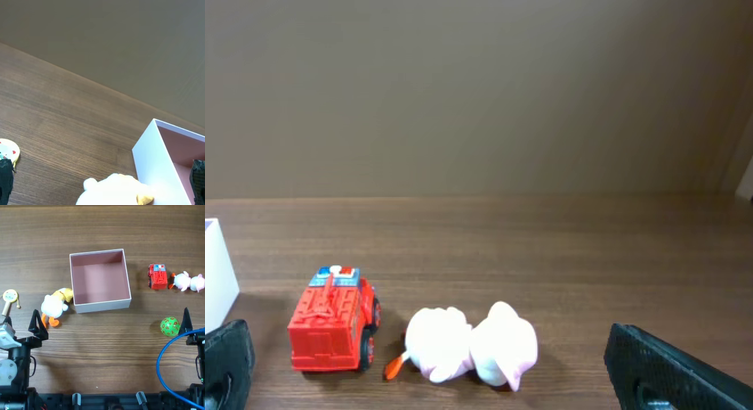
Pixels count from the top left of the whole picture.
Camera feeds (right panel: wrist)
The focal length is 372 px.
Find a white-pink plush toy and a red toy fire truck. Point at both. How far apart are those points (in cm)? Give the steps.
White-pink plush toy: at (471, 344), depth ~ 29.3 cm
Red toy fire truck: at (333, 322), depth ~ 27.1 cm
Offset across the image ~ 10.6 cm
Depth offset = 29.3 - 27.1 = 2.2 cm
Distance = sqrt(offset across the image**2 + depth offset**2) = sqrt(10.6**2 + 2.2**2) = 10.8 cm
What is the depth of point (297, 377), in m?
0.306
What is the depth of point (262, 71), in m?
0.552
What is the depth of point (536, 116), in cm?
59.9
